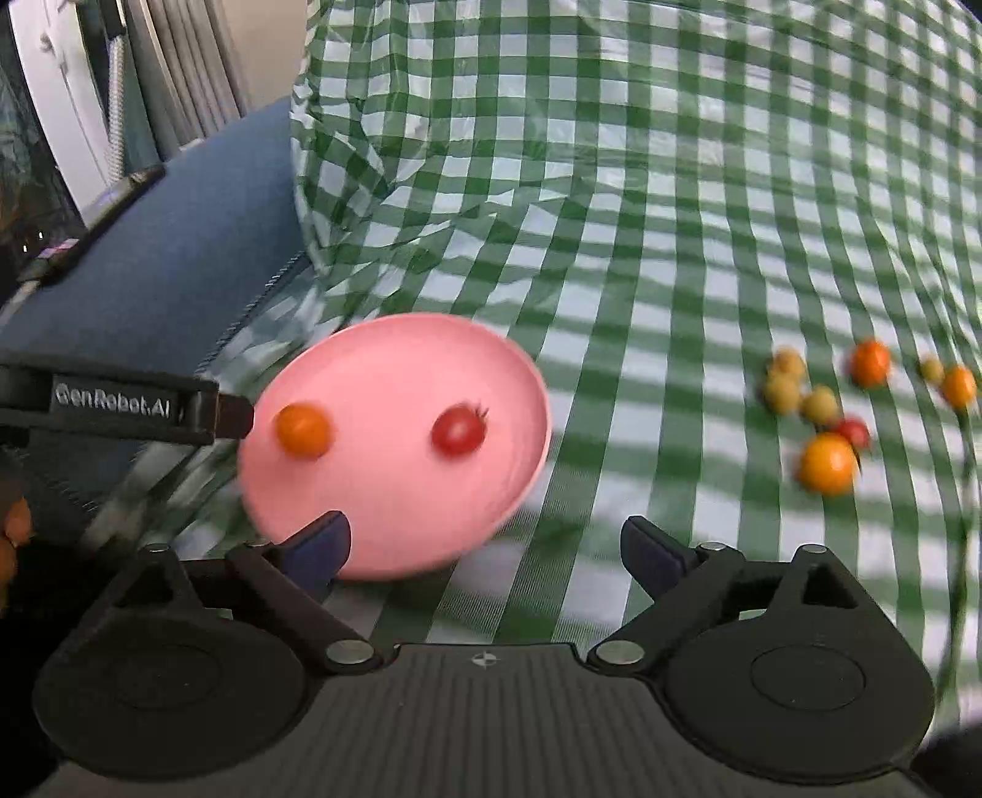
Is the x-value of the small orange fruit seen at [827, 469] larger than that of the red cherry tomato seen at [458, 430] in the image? yes
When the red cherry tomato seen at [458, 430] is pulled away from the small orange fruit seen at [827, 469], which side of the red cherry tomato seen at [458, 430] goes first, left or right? left
